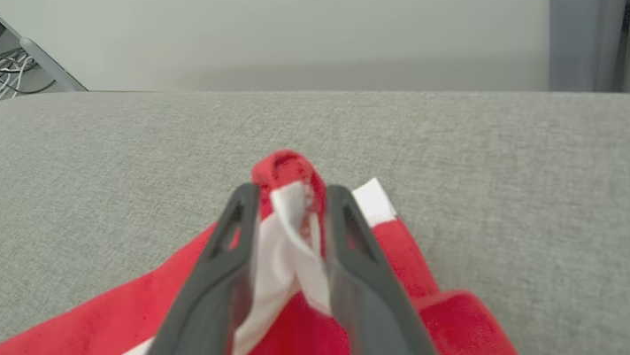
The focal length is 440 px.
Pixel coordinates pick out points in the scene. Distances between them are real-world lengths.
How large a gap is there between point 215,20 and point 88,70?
0.374 m

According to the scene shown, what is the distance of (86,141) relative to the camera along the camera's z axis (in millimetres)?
327

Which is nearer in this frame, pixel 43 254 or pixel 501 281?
pixel 501 281

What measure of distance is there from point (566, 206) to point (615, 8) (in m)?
0.314

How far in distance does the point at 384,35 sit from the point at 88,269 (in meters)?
0.394

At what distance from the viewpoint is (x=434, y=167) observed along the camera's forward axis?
20.4cm

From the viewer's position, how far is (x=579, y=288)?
5.97 inches

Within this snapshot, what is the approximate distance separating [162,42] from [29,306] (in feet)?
1.669

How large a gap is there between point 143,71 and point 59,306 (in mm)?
593

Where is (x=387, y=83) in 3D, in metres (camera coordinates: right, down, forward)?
(0.091, -0.119, 0.551)

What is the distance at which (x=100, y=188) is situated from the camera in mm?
279

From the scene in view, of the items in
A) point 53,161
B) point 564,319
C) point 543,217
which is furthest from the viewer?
point 53,161

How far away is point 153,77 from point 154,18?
14.9 cm

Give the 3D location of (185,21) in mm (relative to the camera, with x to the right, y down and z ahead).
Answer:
(-181, -217, 591)

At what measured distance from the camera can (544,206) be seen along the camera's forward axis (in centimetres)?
17.5

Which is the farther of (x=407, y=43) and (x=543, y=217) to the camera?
(x=407, y=43)

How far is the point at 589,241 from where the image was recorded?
0.162m

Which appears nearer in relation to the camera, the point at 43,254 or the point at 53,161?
the point at 43,254

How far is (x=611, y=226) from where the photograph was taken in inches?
6.37

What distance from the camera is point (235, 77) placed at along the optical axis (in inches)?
25.67

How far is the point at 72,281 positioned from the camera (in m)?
0.230

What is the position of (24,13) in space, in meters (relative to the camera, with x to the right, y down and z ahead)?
(-0.499, -0.282, 0.709)

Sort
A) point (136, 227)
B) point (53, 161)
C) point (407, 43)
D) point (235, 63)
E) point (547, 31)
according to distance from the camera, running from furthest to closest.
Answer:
point (235, 63) → point (407, 43) → point (547, 31) → point (53, 161) → point (136, 227)
